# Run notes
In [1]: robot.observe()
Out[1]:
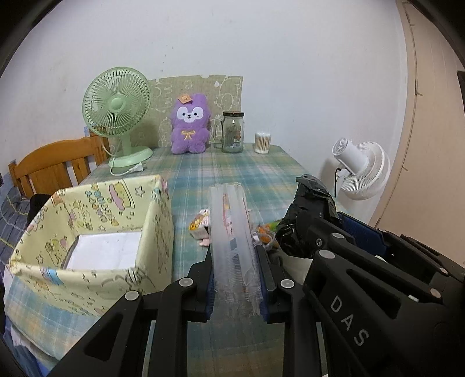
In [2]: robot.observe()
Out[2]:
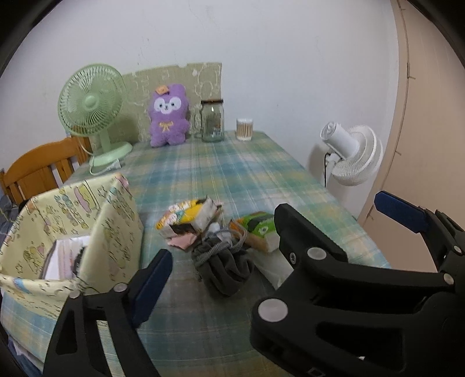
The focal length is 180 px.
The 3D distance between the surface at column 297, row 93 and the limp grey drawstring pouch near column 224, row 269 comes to 73.8cm.
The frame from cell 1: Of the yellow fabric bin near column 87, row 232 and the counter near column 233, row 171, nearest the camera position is the yellow fabric bin.
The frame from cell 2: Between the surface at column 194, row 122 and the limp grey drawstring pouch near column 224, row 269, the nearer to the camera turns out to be the limp grey drawstring pouch near column 224, row 269.
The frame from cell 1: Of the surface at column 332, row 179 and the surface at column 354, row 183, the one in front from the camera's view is the surface at column 354, row 183.
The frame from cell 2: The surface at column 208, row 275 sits 15.2cm from the camera.
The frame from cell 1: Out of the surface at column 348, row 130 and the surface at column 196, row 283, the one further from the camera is the surface at column 348, row 130.
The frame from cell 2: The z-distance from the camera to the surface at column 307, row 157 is 80.9cm.
